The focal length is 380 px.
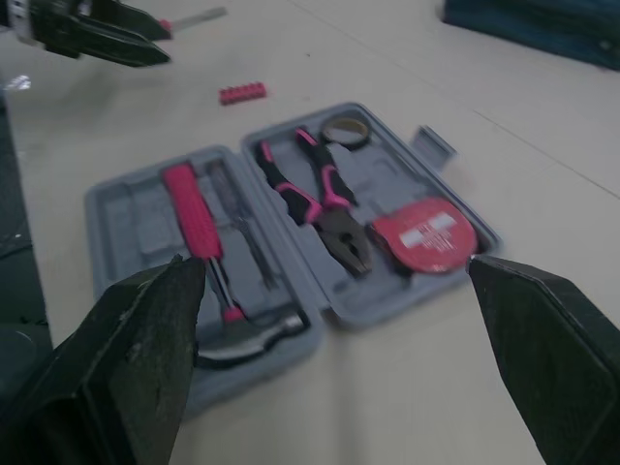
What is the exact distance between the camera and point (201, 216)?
0.27 metres

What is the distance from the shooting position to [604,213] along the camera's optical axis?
292mm

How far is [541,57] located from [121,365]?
557 millimetres

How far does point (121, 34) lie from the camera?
0.32m

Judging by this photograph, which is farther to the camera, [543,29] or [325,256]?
[543,29]

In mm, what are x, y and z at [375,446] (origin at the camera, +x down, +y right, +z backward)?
(112, 35, -200)

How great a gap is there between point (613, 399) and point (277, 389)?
18.7 cm

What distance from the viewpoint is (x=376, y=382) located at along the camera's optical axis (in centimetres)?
21.9

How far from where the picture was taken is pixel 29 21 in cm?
29.4

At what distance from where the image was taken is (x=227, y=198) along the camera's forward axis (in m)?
0.29

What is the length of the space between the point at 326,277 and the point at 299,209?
0.180 ft

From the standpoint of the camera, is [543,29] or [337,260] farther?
[543,29]

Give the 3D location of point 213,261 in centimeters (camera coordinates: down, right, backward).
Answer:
(1.6, -6.2, -24.5)

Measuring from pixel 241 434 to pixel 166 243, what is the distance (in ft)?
0.45

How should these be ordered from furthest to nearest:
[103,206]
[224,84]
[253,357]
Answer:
[224,84], [103,206], [253,357]

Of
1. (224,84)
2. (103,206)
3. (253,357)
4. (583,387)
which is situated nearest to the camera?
(583,387)

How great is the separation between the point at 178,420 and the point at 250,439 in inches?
5.83

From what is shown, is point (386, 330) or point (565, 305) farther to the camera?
point (386, 330)

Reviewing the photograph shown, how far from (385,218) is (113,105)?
1.126ft

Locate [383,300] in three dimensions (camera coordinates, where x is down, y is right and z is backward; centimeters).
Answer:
(4.1, 4.6, -23.6)

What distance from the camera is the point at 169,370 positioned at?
7.3 centimetres

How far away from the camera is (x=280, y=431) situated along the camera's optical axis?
20.6cm

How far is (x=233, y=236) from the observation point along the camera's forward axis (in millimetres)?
265
